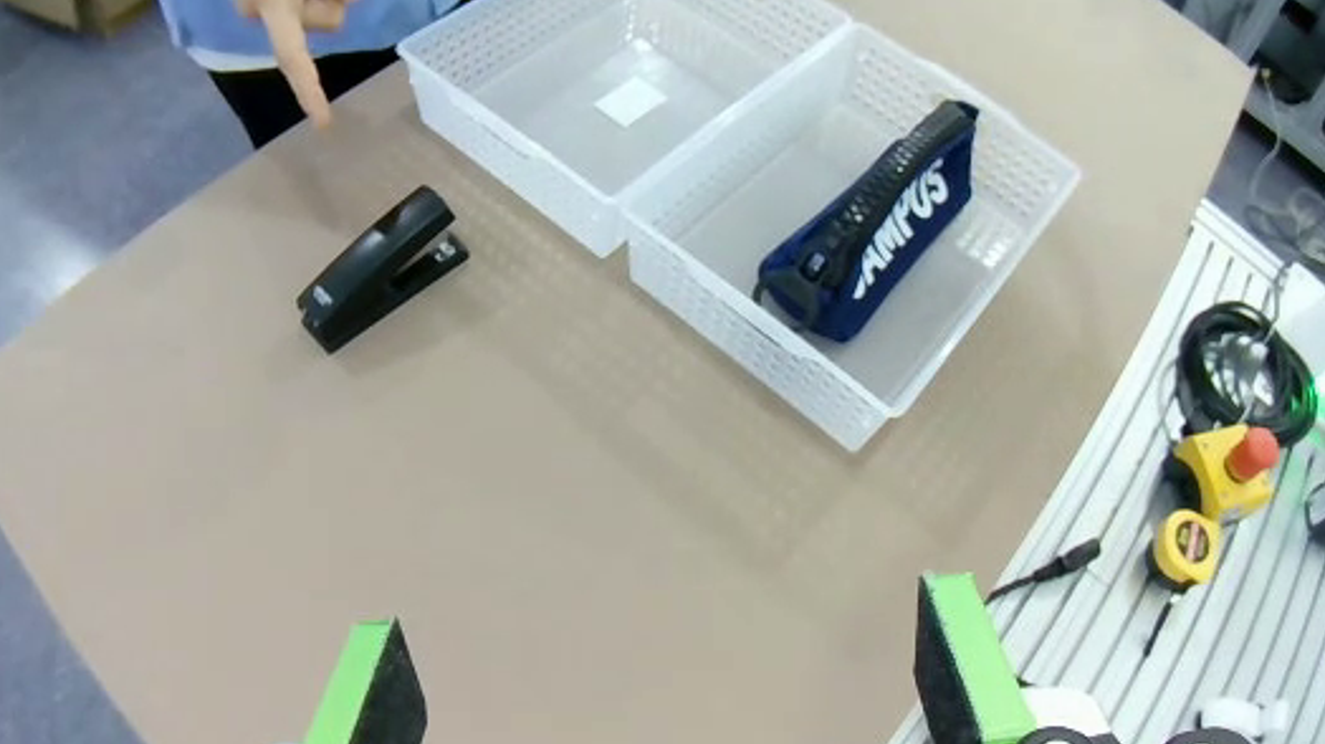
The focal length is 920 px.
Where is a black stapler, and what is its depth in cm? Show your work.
Pixel: (408, 246)
Opposite edges: (310, 330), (452, 216)
Size in pixels = √((452 − 310)² + (330 − 216)²) = 182 px
Physical size ≈ 11.5 cm
Distance = focal length × physical size ÷ size in pixels = 920 × 11.5 ÷ 182 = 58.1 cm
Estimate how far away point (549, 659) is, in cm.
48.9
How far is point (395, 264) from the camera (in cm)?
56.7
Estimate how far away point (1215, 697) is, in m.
0.610
